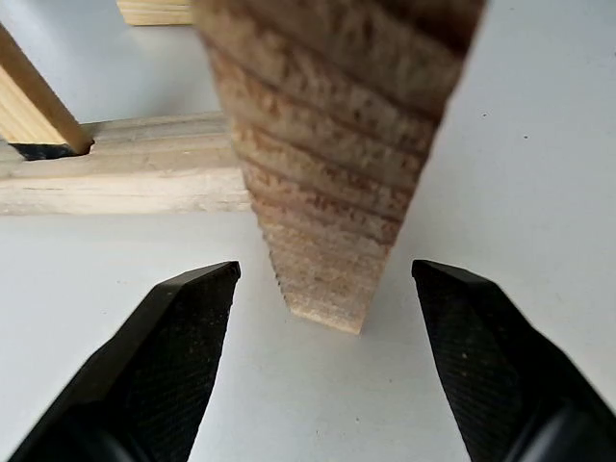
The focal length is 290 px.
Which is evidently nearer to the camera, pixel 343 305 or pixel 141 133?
pixel 343 305

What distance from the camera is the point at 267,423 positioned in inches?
3.70

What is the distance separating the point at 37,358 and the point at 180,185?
0.09m

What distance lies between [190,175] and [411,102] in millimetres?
101

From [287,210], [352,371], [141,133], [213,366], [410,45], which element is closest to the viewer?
[410,45]

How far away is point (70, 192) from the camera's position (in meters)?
0.13

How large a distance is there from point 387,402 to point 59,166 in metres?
0.16

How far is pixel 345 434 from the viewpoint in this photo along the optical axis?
0.09 meters

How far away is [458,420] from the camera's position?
0.07m

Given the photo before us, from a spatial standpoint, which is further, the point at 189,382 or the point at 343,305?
the point at 343,305

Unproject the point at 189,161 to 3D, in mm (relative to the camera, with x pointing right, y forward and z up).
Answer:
(-52, 118, 36)

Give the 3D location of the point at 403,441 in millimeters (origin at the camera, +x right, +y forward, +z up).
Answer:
(26, 89, -58)

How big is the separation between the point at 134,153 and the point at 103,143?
21mm

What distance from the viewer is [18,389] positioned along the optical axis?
10.5 cm

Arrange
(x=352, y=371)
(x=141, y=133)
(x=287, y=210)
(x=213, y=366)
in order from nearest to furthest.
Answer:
(x=287, y=210)
(x=213, y=366)
(x=352, y=371)
(x=141, y=133)

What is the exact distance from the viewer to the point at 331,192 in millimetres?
55

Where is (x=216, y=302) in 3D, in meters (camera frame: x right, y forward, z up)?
(-0.030, 0.084, -0.015)

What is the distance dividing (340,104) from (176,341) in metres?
0.06

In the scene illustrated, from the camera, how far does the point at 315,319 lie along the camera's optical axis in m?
0.11

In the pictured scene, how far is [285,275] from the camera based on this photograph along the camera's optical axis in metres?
0.08

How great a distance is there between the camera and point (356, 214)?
0.06 metres

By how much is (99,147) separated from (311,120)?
13.3cm

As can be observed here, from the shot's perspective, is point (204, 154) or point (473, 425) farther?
point (204, 154)
